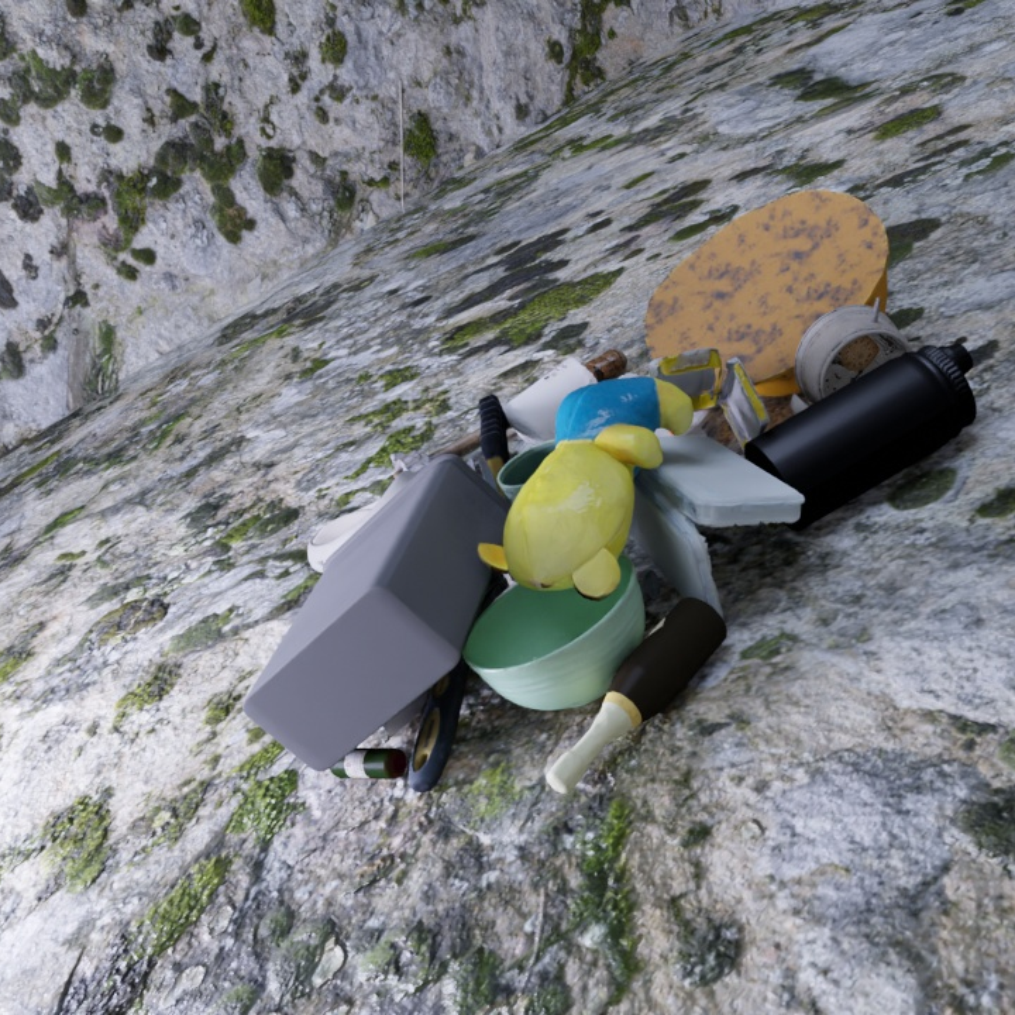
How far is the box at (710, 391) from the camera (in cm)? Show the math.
Opposite edges: (666, 356), (759, 434)
Physical size across the view ≈ 10.9 cm
Size in pixels = √((759 - 666)² + (434 - 356)²) = 121 px
Focal length ≈ 1290 px
Distance from the camera = focal length · physical size / size in pixels = 1290 · 10.9 / 121 = 116.2 cm
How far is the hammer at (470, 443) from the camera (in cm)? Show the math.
Opposite edges: (431, 455), (622, 351)
Physical size across the view ≈ 26.1 cm
Size in pixels = √((622 - 431)² + (455 - 351)²) = 217 px
Distance from the camera = focal length · physical size / size in pixels = 1290 · 26.1 / 217 = 155.2 cm
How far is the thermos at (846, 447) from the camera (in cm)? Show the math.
Opposite edges: (763, 469), (969, 351)
Physical size across the view ≈ 20.0 cm
Size in pixels = √((969 - 763)² + (469 - 351)²) = 237 px
Distance from the camera = focal length · physical size / size in pixels = 1290 · 20.0 / 237 = 108.9 cm
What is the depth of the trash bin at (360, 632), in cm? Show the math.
Opposite edges: (268, 734), (504, 498)
Physical size across the view ≈ 27.9 cm
Size in pixels = √((504 - 268)² + (734 - 498)²) = 334 px
Distance from the camera = focal length · physical size / size in pixels = 1290 · 27.9 / 334 = 107.8 cm
